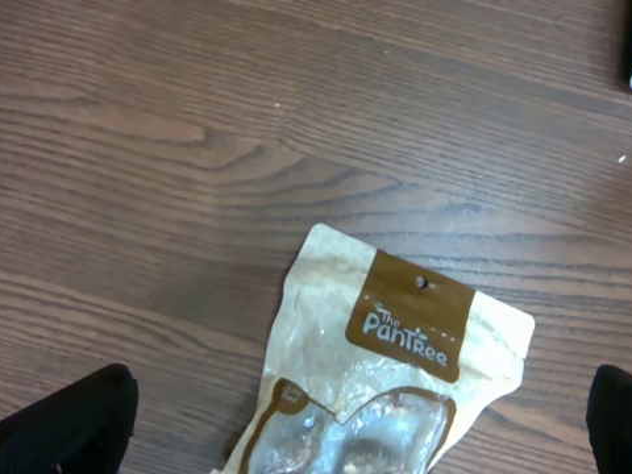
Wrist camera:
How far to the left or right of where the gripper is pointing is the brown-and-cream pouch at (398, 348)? Right by 2.4 cm
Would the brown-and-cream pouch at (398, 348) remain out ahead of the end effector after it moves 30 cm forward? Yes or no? No
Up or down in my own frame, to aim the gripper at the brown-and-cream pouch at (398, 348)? Down
